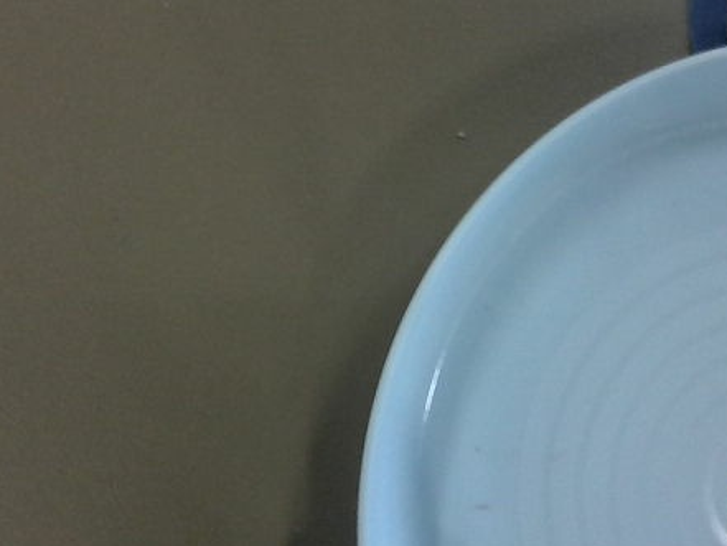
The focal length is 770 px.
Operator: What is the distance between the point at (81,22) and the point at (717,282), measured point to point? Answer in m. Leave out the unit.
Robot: 0.146
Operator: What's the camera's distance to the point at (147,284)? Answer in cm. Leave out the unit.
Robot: 16.1
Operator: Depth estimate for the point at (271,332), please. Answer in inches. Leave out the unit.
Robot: 6.5
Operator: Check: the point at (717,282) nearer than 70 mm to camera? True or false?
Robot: False.
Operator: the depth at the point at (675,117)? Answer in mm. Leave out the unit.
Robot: 158
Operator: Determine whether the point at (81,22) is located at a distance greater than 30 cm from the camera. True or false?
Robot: False.
